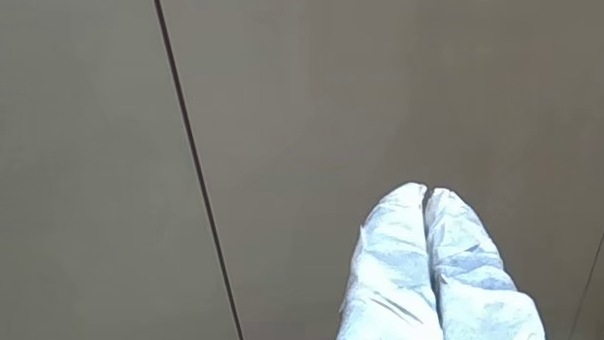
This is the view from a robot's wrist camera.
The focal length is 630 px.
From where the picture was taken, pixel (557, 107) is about 60.9 cm away.
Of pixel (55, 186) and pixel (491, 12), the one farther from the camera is pixel (55, 186).
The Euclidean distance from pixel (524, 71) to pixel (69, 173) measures 44.4 cm.
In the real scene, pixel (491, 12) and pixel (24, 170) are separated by 45.5 cm, point to point.
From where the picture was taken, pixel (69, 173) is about 63.5 cm away.
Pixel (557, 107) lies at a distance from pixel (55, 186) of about 49.7 cm.
